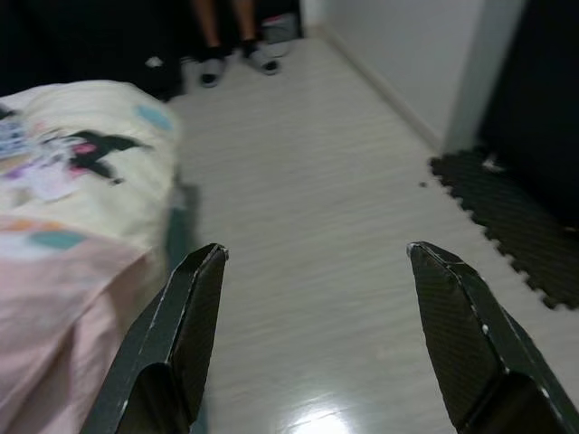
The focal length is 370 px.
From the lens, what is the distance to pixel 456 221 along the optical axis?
0.968 metres

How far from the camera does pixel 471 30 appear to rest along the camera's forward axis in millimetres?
924

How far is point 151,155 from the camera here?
71.5 cm

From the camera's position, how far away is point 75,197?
21.23 inches

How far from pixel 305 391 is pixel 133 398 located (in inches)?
31.08

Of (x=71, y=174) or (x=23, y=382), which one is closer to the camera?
(x=23, y=382)

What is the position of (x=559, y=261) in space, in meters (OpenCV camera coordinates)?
(0.638, 0.109, 0.874)

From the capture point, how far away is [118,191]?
1.909 ft

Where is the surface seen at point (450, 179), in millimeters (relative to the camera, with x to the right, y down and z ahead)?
(451, -105, 1052)

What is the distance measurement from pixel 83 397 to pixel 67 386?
2.3cm

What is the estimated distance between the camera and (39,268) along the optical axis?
38.0 centimetres

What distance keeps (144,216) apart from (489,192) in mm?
889

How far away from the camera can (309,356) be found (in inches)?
31.52

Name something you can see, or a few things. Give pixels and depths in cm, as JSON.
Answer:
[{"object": "foam mat", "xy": [507, 227], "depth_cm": 93.6}, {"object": "bed", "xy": [63, 180], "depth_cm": 56.1}]

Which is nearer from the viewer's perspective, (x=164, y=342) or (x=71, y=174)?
(x=164, y=342)

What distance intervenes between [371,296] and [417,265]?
2.531 ft

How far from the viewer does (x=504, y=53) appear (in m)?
0.957

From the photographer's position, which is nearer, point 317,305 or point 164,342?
point 164,342
